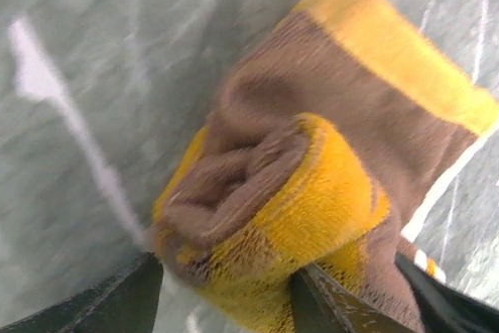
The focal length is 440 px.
**Which way is the towel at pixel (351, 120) from the fingertips, left or right, and how far? (in cm) No need to be exact. Use a full sentence.**
In the left-right direction, the towel is displaced from the claw by 5 cm to the right.

**In the direction the gripper is pointing, how far off is the towel? (in cm) No need to be exact. Use a full sentence.**
Only counting the approach direction, the towel is forward of the fingertip plane by 4 cm.

